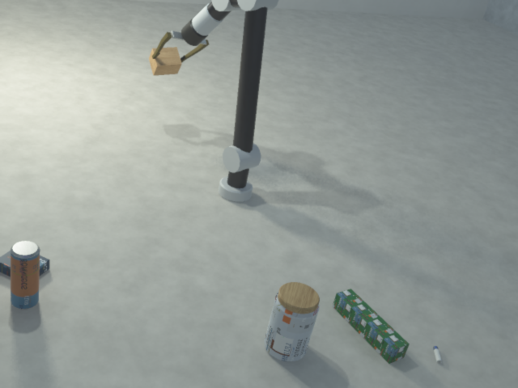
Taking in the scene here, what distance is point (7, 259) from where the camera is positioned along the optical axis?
135.4 cm

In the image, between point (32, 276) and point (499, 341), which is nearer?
point (32, 276)

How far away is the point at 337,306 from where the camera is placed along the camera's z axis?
144.9 cm

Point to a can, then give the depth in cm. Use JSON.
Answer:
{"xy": [24, 275], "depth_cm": 122.8}

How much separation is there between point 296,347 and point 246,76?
72.1 cm

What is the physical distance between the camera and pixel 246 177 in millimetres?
1778

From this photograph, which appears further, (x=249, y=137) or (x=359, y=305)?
(x=249, y=137)

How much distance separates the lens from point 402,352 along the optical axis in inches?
52.88

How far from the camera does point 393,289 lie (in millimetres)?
1567

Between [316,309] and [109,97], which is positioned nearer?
[316,309]

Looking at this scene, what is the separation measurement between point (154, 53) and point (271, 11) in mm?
1983

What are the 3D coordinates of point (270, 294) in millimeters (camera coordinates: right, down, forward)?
(27, 229, 1461)

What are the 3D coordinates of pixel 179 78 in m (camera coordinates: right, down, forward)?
(-0.313, -0.456, 2.524)

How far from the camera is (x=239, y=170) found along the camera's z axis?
174.5cm

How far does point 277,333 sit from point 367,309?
10.01 inches

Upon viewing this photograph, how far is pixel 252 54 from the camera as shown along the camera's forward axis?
1.618m

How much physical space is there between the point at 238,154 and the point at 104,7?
1800 millimetres

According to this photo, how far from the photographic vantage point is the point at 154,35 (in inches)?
115.31

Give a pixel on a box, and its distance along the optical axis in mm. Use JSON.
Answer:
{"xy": [371, 326], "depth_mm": 1365}
